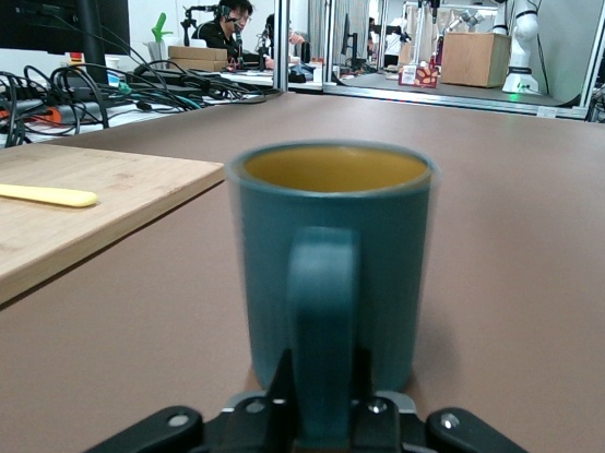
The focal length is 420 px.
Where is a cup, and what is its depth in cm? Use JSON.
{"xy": [331, 212], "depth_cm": 13.3}
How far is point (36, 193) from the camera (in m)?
0.323
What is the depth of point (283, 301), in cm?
14.5
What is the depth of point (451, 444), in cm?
10.1
